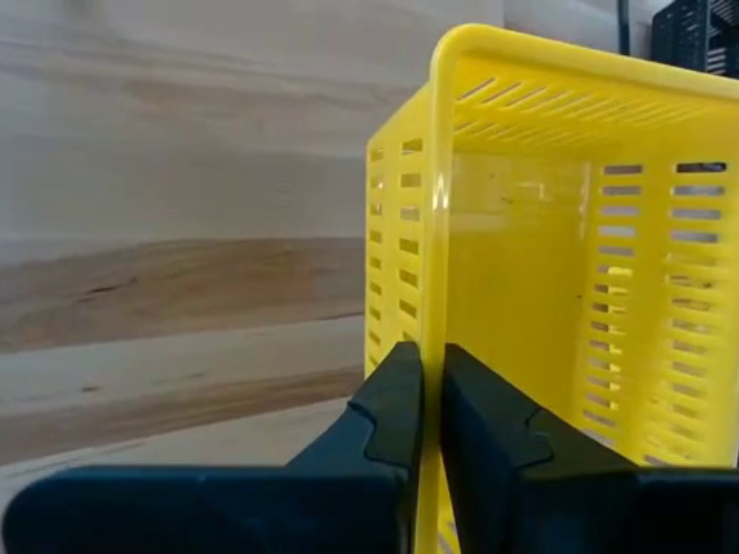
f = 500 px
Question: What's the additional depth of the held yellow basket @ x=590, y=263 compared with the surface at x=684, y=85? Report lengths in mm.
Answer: 64

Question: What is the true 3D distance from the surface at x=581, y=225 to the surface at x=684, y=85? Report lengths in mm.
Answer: 70

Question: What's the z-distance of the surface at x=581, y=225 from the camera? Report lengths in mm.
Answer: 181

